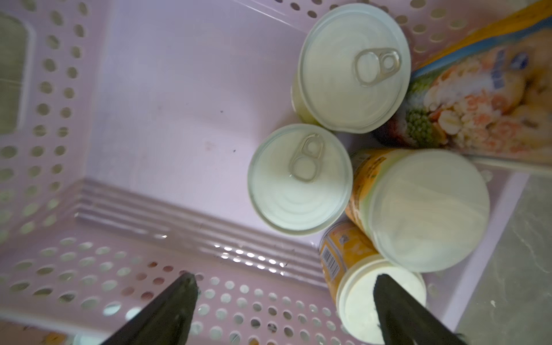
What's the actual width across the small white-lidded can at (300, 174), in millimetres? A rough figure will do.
I'd put it at 74 millimeters.

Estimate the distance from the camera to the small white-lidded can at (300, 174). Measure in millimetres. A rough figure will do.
Roughly 138 millimeters.

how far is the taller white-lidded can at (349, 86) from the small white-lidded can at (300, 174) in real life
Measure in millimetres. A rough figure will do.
Somewhere around 64 millimeters.

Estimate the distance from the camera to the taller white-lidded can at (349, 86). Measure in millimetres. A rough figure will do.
The camera is 131 millimeters from the taller white-lidded can at (349, 86).

